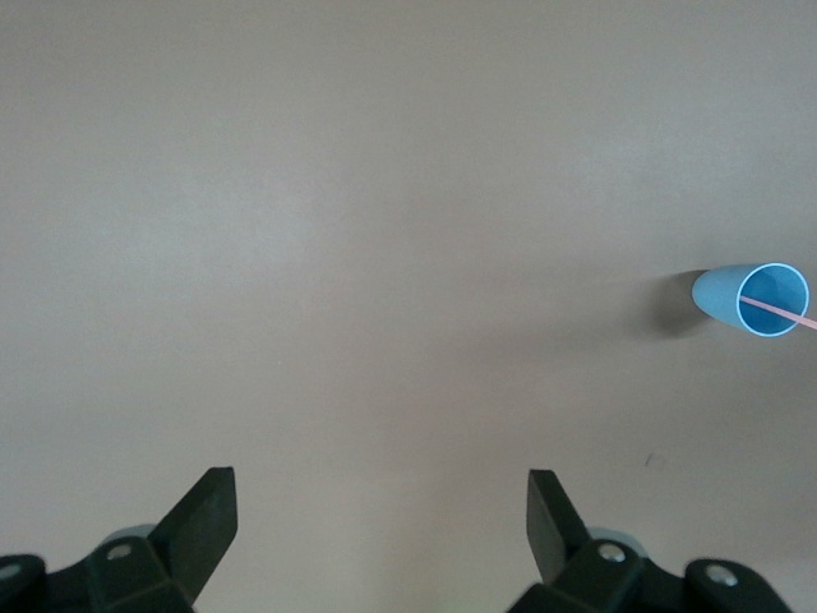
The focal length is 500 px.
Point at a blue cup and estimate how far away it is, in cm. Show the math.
Location: (779, 286)
Edges: (750, 264), (750, 331)
Size in the image = 331 - 264 = 67 px
Actual size ≈ 7.4 cm
Depth = focal length × actual size / size in the image = 500 × 7.4 / 67 = 55.2 cm
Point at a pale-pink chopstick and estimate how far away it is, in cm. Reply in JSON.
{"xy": [795, 318], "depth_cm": 49.6}
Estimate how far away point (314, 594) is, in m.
0.666
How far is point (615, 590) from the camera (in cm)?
9.4
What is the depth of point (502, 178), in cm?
59.7
